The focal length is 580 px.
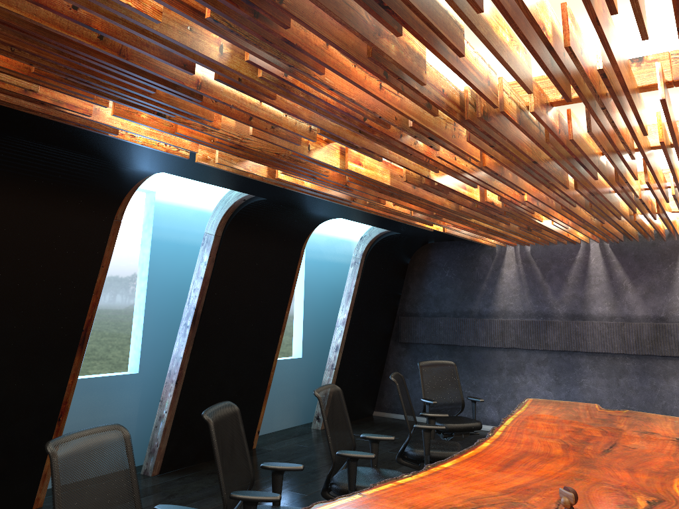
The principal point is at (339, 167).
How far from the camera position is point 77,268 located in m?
5.33

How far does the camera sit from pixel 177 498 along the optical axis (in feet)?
18.8

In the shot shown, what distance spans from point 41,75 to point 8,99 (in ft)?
1.81

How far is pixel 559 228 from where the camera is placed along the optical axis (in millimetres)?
7462

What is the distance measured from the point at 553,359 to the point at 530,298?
3.19 feet

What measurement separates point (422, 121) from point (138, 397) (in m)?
5.49

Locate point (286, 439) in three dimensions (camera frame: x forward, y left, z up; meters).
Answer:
(8.44, 0.77, -3.94)

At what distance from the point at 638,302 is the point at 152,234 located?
22.9ft

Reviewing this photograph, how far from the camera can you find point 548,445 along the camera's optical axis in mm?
4673

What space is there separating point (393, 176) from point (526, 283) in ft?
17.6

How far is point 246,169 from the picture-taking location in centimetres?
467

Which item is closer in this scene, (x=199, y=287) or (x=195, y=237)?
(x=199, y=287)

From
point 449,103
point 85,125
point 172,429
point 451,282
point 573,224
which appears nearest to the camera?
point 449,103

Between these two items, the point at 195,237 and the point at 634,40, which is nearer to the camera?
the point at 634,40

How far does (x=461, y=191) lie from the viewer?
538 cm

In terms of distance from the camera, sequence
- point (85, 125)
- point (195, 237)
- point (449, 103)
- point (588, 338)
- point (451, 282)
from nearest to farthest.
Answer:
point (449, 103), point (85, 125), point (195, 237), point (588, 338), point (451, 282)

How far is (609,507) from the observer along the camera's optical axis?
3.19 meters

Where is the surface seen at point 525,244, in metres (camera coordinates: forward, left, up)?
(9.30, -2.97, -1.24)

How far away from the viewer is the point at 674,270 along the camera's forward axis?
8.42 metres

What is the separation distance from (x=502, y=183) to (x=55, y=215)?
13.1 ft

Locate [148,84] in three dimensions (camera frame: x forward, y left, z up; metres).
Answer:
(2.89, 0.95, 0.41)

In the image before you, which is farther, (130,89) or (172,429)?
(172,429)

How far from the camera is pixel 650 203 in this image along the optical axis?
20.5ft
